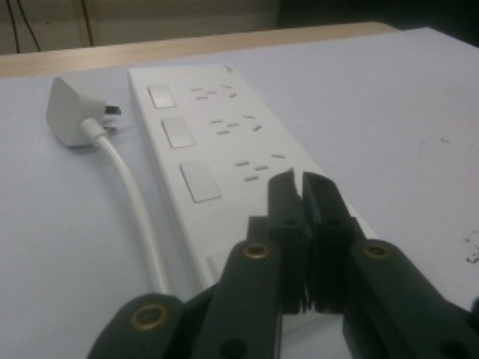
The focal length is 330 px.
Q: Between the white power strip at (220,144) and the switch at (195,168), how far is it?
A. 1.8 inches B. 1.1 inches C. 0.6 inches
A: B
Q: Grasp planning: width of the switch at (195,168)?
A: 0.6 inches
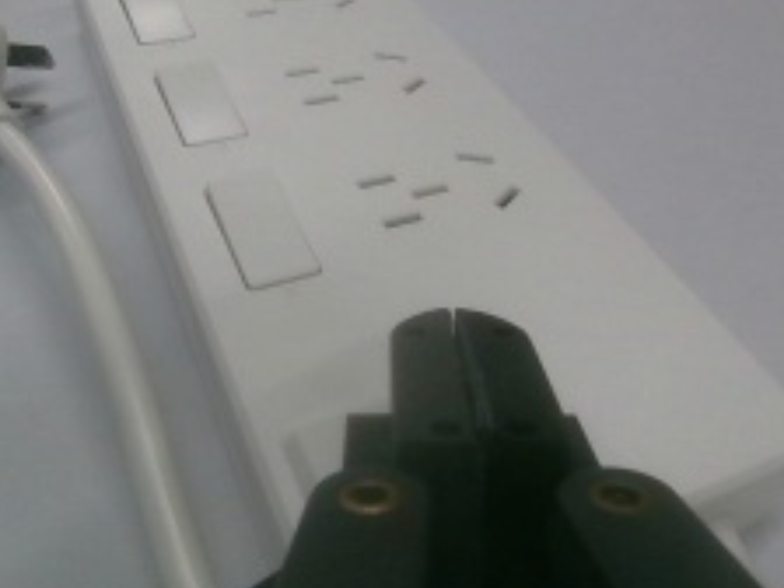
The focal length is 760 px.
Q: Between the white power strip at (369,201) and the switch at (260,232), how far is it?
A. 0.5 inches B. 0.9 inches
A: B
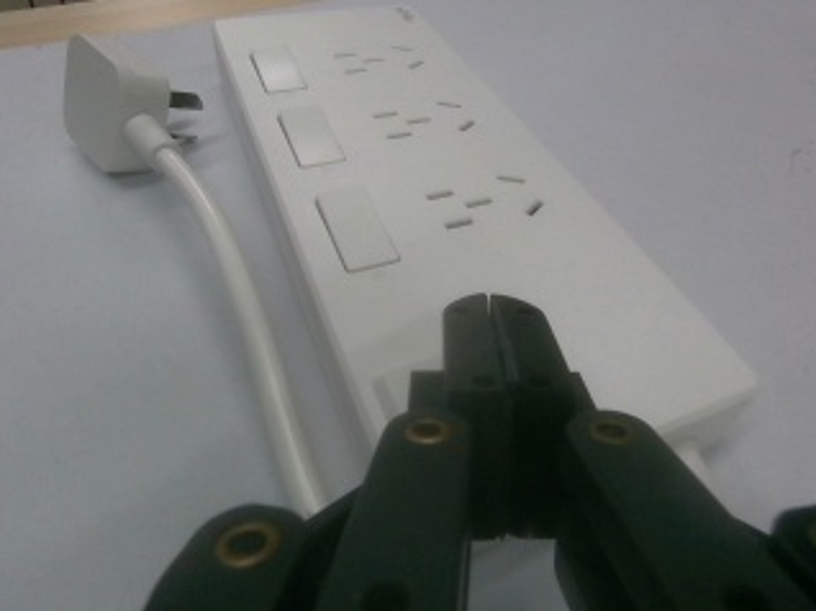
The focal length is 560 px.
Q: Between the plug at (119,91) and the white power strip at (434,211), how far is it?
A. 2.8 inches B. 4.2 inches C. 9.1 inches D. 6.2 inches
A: B
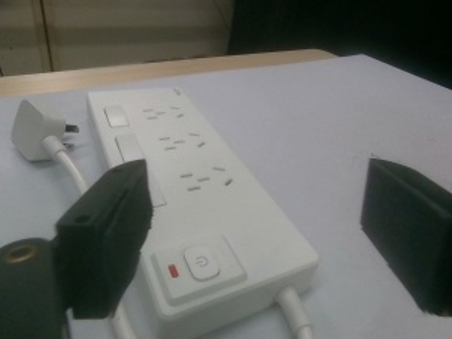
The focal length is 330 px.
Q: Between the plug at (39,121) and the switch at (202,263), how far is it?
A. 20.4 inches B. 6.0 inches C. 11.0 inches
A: B
